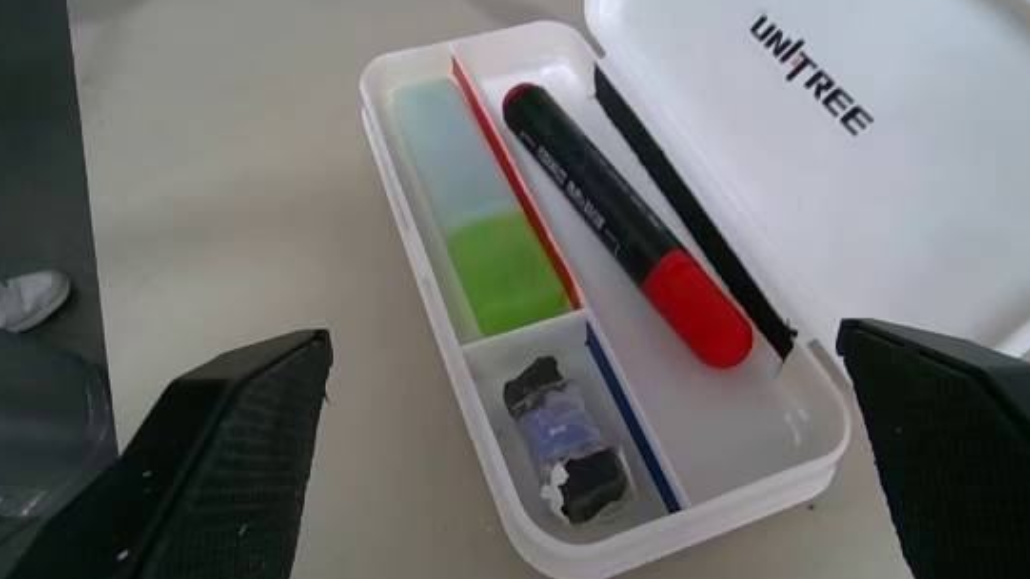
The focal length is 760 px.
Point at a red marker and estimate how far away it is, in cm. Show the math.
Pixel: (650, 254)
Opposite edges: (604, 244), (648, 206)
Apparent size = sqrt((648 - 604)**2 + (244 - 206)**2) = 58 px
Physical size ~ 1.8 cm
Depth = focal length * physical size / apparent size = 760 * 1.8 / 58 = 23.6 cm
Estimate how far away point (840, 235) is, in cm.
19.8
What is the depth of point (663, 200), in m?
0.248
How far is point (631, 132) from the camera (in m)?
0.263
